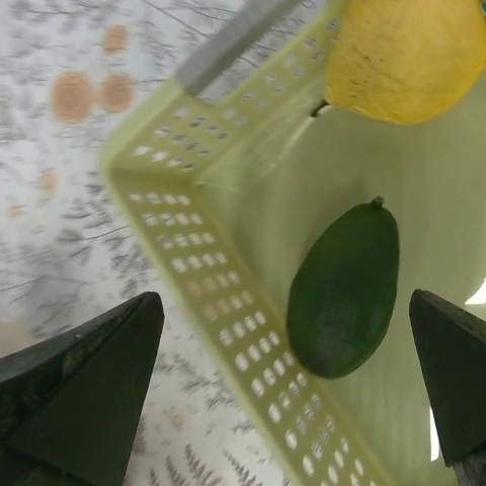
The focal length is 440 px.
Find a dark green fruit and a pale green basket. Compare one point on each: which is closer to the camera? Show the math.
Dark green fruit: pixel (346, 289), depth ≈ 22.3 cm
Pale green basket: pixel (199, 253), depth ≈ 25.0 cm
Comparison: 22.3 < 25.0
Closer: dark green fruit
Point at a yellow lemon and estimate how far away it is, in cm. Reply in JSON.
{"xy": [406, 55], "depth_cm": 18.8}
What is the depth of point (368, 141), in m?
0.264
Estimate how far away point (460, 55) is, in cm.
18.9
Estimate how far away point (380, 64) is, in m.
0.194
